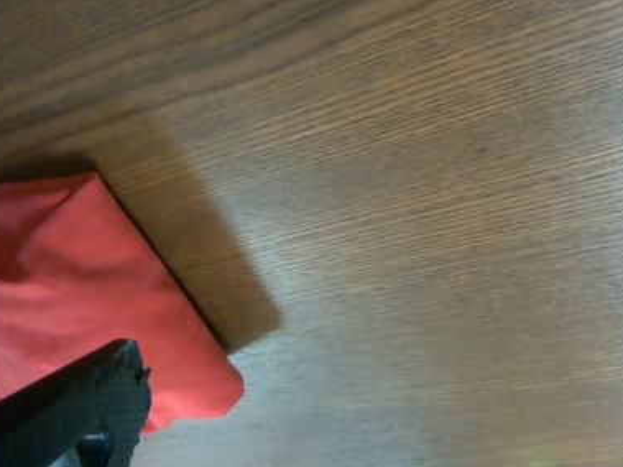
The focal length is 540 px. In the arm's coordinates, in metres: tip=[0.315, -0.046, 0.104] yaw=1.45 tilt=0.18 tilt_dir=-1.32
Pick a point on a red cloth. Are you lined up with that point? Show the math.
Red cloth: at (20, 273)
Where the gripper would land: (447, 121)
Gap right in the picture ≈ -0.169 m
Gap up in the picture ≈ -0.062 m
Picture right, in the arm's axes = (cos(yaw), sin(yaw)) = (cos(1.45), sin(1.45)) = (0.121, 0.993)
Picture up, in the arm's axes = (-sin(yaw), cos(yaw)) = (-0.993, 0.121)
Move = gap right × picture right + gap up × picture up = -0.169 × (0.121, 0.993) + (-0.062) × (-0.993, 0.121) = (0.041, -0.175) m
Target = tip + move = (0.315, -0.046) + (0.041, -0.175) = (0.356, -0.221) m
Length of the move = √(0.041² + (-0.175)²) = 0.180 m
Lined up (within 0.02 m)? 0.180 ≥ 0.02, so no
